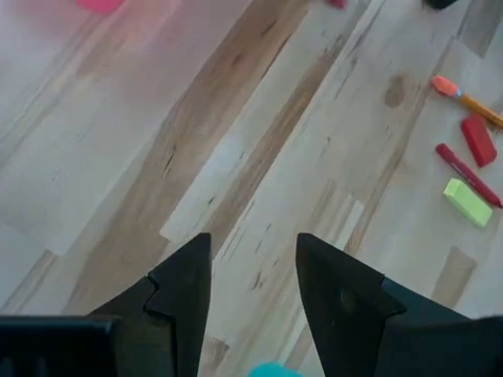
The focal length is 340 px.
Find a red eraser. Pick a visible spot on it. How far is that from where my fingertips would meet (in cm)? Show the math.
Where the fingertips would meet: pixel (260, 251), depth ≈ 11.0 cm
Red eraser: pixel (474, 129), depth ≈ 32.3 cm
Ahead = object depth - fingertip depth = 32.3 - 11.0 = 21.3 cm
Right of the fingertips ≈ 22.6 cm
Down from the fingertips ≈ -7.9 cm
Straight-line distance = √(ahead² + right² + down²) = √(21.3² + 22.6² + (-7.9)²) = 32.0 cm
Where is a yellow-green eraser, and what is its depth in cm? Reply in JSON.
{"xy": [467, 202], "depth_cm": 31.2}
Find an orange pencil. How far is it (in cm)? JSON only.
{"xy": [443, 85], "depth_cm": 32.0}
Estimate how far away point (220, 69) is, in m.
0.272
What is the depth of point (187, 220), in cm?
25.1
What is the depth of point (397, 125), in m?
0.309
